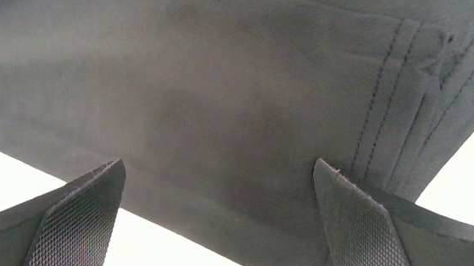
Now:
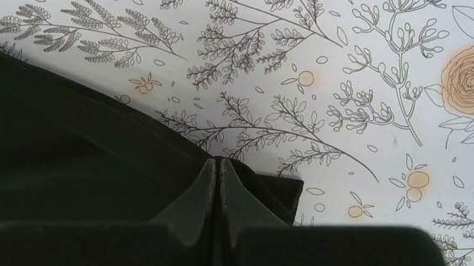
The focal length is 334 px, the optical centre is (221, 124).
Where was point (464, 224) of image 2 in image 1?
out of view
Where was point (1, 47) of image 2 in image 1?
out of view
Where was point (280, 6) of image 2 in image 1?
out of view
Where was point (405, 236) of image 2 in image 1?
on the gripper
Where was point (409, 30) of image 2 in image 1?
out of view
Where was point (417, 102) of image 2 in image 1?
out of view
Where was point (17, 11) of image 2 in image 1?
out of view
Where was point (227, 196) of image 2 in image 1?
on the gripper
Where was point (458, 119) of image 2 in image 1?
out of view
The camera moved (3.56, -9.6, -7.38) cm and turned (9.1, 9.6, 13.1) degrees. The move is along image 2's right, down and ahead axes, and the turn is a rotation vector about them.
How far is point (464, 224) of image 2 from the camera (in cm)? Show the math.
In image 1: out of view, so can't triangulate
Depth ≈ 20.7 cm
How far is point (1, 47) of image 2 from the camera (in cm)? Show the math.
In image 1: out of view, so can't triangulate
Depth ≈ 19.8 cm
